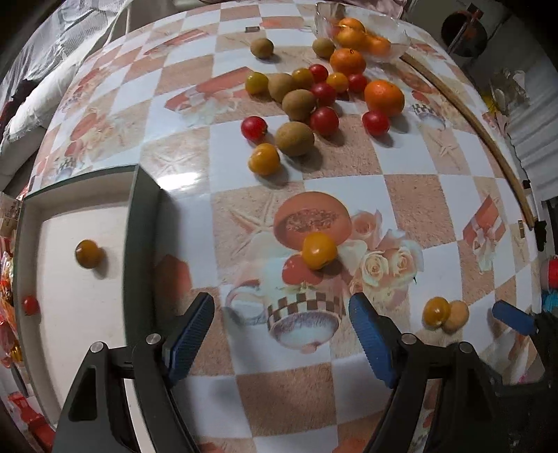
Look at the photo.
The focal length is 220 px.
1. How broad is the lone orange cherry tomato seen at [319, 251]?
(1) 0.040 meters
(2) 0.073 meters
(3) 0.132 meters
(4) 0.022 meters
(4)
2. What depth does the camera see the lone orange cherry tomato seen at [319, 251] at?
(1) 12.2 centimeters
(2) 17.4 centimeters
(1)
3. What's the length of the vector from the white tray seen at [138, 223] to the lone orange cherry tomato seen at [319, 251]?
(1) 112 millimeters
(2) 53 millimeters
(1)
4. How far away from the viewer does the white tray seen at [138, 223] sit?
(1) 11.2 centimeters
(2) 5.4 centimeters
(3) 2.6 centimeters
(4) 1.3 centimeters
(1)
